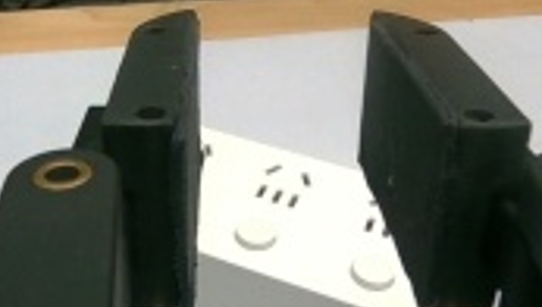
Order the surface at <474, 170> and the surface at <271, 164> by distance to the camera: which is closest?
the surface at <474, 170>
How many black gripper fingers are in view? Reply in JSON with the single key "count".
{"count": 2}
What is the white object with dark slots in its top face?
A power strip
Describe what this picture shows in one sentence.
Two black gripper fingers frame a white power strip with sockets and round buttons, resting on a pale surface with a wood-coloured strip behind it.
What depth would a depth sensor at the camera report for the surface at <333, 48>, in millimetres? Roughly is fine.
429 mm
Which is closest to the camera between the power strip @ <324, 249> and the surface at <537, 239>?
the surface at <537, 239>
